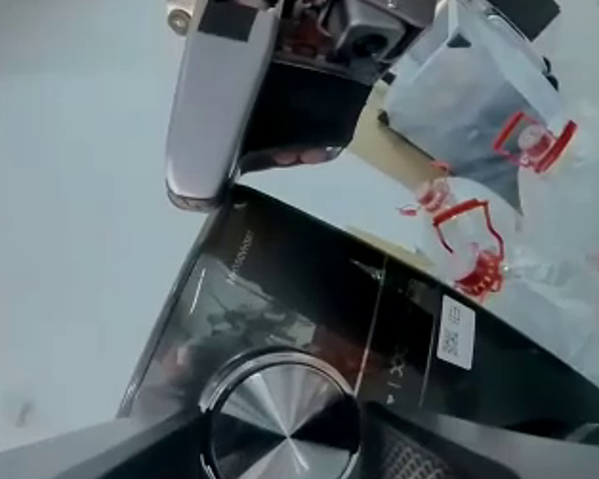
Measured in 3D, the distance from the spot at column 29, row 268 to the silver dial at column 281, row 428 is 39 inches.
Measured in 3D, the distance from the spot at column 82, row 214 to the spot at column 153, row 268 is 12 inches.
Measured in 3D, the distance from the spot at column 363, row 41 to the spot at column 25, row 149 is 46 inches.
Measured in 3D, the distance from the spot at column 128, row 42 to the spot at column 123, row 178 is 27 inches.
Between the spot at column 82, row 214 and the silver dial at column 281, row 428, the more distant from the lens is the spot at column 82, row 214.
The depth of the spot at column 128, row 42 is 40 inches.
